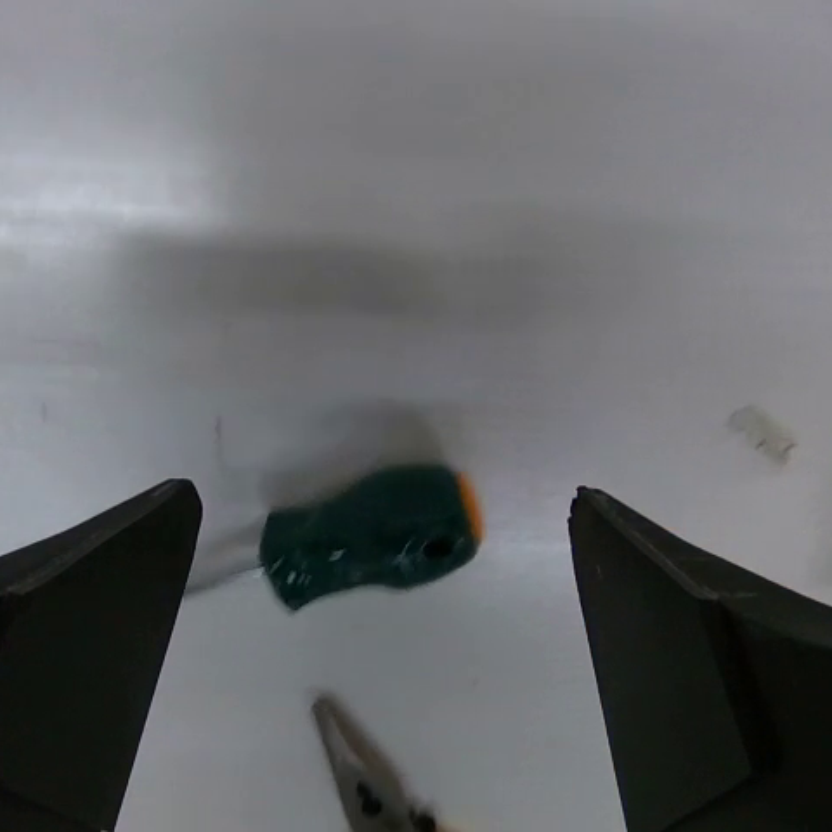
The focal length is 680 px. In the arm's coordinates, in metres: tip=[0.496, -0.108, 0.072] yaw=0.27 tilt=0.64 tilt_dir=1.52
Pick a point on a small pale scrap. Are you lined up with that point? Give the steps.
Small pale scrap: pixel (765, 434)
Going straight down, the gripper lands at: (347, 434)
Error right in the picture: about 0.139 m
Error up in the picture: about -0.008 m
Picture right, in the arm's axes = (cos(yaw), sin(yaw)) = (cos(0.27), sin(0.27)) = (0.964, 0.267)
Picture up, in the arm's axes = (-sin(yaw), cos(yaw)) = (-0.267, 0.964)
Move = error right * picture right + error up * picture up = 0.139 * (0.964, 0.267) + (-0.008) * (-0.267, 0.964) = (0.136, 0.029) m
Goal = tip + move = (0.496, -0.108) + (0.136, 0.029) = (0.632, -0.079) m
Distance to move = sqrt(0.136^2 + 0.029^2) = 0.139 m
Lined up (within 0.02 m)? 0.139 >= 0.02, so no
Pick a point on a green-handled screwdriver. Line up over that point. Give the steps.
Green-handled screwdriver: pixel (403, 527)
Going straight down, the gripper lands at: (347, 434)
Error right in the picture: about 0.010 m
Error up in the picture: about -0.017 m
Picture right, in the arm's axes = (cos(yaw), sin(yaw)) = (cos(0.27), sin(0.27)) = (0.964, 0.267)
Picture up, in the arm's axes = (-sin(yaw), cos(yaw)) = (-0.267, 0.964)
Move = error right * picture right + error up * picture up = 0.010 * (0.964, 0.267) + (-0.017) * (-0.267, 0.964) = (0.014, -0.014) m
Goal = tip + move = (0.496, -0.108) + (0.014, -0.014) = (0.510, -0.122) m
Distance to move = sqrt(0.014^2 + (-0.014)^2) = 0.01980 m
Already lined up (within 0.02 m)? 0.01980 < 0.02, so yes
